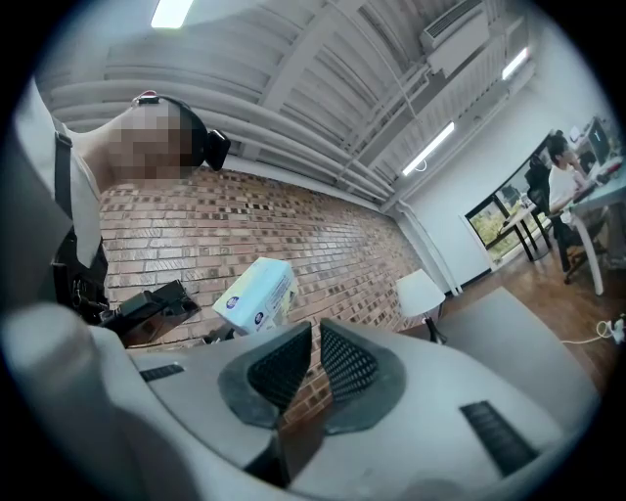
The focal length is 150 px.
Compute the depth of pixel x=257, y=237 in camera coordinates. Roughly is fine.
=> 867 mm.
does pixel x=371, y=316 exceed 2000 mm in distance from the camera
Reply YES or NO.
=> NO.
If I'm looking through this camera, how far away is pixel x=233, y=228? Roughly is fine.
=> 795 mm.
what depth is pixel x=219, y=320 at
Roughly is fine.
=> 514 mm.
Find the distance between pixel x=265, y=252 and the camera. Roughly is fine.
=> 839 mm.
